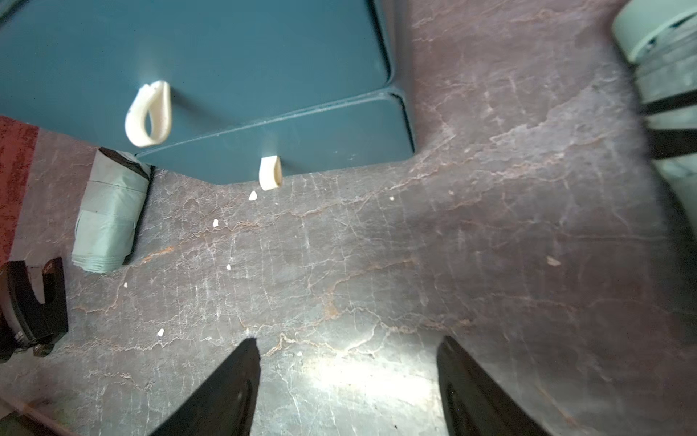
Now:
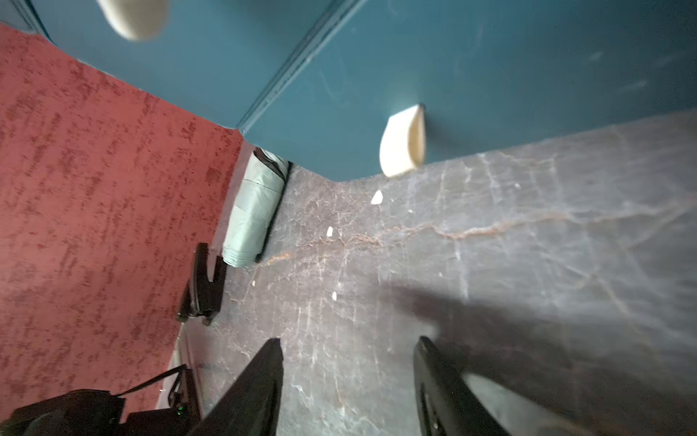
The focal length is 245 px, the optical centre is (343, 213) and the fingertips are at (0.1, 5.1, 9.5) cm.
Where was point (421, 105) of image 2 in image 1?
[278, 156]
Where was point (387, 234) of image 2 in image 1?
[263, 219]
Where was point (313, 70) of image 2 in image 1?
[219, 138]
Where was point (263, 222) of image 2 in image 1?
[130, 223]
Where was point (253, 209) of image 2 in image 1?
[117, 212]
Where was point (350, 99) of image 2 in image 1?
[240, 150]
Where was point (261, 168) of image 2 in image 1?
[119, 170]
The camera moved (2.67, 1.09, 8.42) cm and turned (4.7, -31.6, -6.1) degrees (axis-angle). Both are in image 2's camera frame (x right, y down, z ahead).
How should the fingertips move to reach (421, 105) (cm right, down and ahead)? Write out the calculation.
Match in image 1: (278, 156)
Lens distortion: small
With the camera's turn undone = (278, 156) rotated by (-4.7, 31.6, 6.1) degrees = (422, 177)
Disparity in y = 177 − 105 = 72 px
Pixels from centre = 177 − 213 = -36 px
Depth = (focal length × move down − pixels from centre × move ahead) / disparity = (245 × 1.09 − (-36) × 8.42) / 72 = (267.05 − (-303.12)) / 72 = 570.17 / 72 = 7.9 cm
Right of the camera ≈ 2.5 cm
Down from the camera ≈ -3.3 cm
Offset = (right, down, depth) − fingertips = (2.5, -3.3, 7.9) − (0.1, 5.1, 9.5) = (2.4, -8.4, -1.6) cm
Between the fingers? no
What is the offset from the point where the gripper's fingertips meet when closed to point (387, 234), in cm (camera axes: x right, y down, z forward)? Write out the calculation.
Match in image 1: (263, 219)
Lens distortion: small
With the camera's turn undone = (263, 219) rotated by (-4.7, 31.6, 6.1) degrees = (400, 238)
Disparity in x = 400 − 387 = 13 px
Pixels from centre = 400 − 343 = 57 px
Depth = (focal length × move right − pixels from centre × move ahead) / disparity = (245 × 2.67 − 57 × 8.42) / 13 = (654.15 − 479.94) / 13 = 174.21 / 13 = 13.4 cm
Right of the camera = (x − centre x) × depth / focal length = (387 − 343) × 13.4 / 245 = 2.4 cm
Down from the camera = (y − centre y) × depth / focal length = (234 − 213) × 13.4 / 245 = 1.1 cm
Offset = (right, down, depth) − fingertips = (2.4, 1.1, 13.4) − (0.1, 5.1, 9.5) = (2.3, -4.0, 3.9) cm
Between the fingers? no
